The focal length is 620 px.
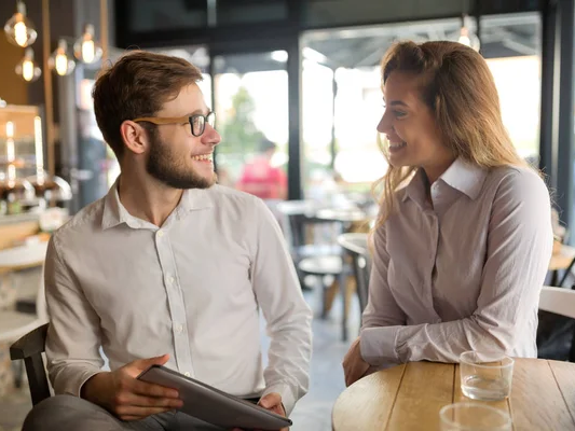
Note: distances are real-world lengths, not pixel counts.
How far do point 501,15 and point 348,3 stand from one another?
1.53 m

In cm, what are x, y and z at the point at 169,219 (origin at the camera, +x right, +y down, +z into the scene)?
(-32, 1, 167)

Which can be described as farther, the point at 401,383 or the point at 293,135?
the point at 293,135

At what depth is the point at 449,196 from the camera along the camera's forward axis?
1.73 metres

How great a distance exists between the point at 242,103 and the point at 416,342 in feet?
19.3

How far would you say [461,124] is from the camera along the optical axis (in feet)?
5.55

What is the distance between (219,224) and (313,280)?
486cm

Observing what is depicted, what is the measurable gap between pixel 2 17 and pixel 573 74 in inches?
260

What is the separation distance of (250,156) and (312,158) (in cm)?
75

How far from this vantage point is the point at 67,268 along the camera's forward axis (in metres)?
1.63

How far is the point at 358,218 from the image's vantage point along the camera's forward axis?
531 cm

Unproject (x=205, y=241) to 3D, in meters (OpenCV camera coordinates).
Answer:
(-0.22, 0.07, 1.68)

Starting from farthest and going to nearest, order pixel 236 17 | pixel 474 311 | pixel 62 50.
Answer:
pixel 236 17, pixel 62 50, pixel 474 311

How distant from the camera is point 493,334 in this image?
59.2 inches

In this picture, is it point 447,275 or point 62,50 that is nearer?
point 447,275

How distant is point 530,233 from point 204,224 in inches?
33.1

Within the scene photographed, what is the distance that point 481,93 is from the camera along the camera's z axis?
1.71m

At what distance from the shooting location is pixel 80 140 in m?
7.50

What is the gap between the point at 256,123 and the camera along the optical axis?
708 centimetres

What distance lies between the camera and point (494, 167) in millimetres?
1694

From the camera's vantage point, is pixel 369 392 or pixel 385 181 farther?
pixel 385 181

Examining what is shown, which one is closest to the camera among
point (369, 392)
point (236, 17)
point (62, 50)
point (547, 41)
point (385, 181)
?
point (369, 392)

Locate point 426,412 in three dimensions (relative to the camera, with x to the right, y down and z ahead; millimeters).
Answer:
(260, 368, 1170)
